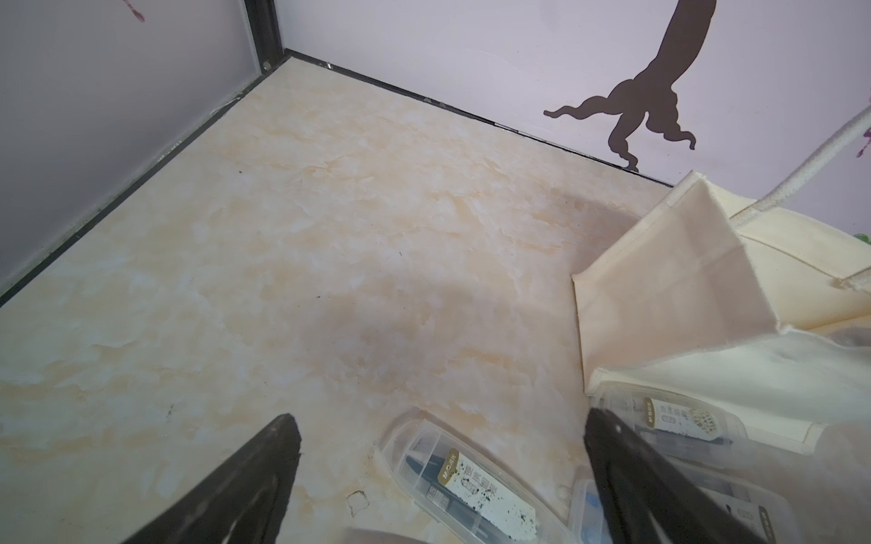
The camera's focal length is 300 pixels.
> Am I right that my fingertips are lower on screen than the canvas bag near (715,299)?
yes
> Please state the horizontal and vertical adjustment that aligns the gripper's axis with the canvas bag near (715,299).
right: 178 millimeters, down: 22 millimeters
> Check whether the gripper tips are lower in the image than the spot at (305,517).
no
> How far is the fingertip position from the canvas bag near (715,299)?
207 millimeters
